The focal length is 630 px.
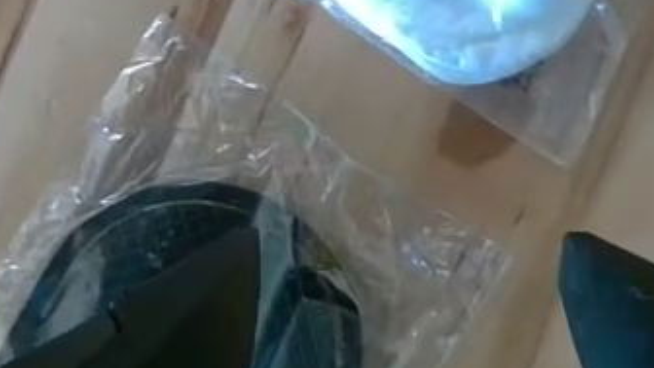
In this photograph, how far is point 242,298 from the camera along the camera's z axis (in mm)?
98

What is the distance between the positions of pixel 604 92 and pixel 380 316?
7.4 cm

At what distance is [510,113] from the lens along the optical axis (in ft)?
0.473

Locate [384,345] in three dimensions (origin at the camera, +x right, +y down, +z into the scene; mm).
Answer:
(14, 38, 150)

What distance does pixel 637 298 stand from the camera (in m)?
0.080

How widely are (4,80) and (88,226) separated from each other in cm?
4.1

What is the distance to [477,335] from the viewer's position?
0.148m

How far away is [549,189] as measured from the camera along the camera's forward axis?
14.4 centimetres

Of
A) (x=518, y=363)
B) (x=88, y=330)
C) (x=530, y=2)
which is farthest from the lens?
(x=518, y=363)

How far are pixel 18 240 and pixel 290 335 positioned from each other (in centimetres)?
7.1

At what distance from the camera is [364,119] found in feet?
0.483

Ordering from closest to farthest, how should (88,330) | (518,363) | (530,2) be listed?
(88,330) → (530,2) → (518,363)

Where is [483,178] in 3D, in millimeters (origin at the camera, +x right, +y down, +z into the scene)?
(37, -1, 146)

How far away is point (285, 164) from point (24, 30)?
71 mm

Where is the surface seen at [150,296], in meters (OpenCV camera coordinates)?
(-0.022, 0.014, 0.081)

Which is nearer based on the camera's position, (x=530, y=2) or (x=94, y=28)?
(x=530, y=2)

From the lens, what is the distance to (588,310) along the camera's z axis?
0.093 m

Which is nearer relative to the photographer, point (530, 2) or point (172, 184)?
point (530, 2)

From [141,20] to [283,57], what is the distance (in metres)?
0.035

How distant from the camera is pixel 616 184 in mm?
143

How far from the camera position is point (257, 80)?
149 millimetres

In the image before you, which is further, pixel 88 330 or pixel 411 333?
pixel 411 333

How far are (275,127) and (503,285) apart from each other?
0.065 meters
